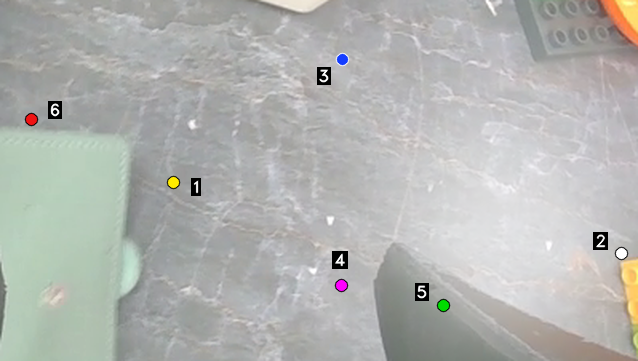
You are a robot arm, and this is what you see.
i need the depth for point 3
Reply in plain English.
32.6 centimeters, roughly.

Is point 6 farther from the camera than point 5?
yes

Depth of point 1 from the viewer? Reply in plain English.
It's 27.0 centimeters away.

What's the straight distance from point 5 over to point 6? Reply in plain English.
Around 18.8 centimeters, point to point.

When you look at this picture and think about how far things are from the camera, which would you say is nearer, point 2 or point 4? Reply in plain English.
Point 4, it seems.

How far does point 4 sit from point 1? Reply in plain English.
Estimated: 8.4 centimeters.

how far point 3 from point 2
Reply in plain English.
roughly 18.1 centimeters

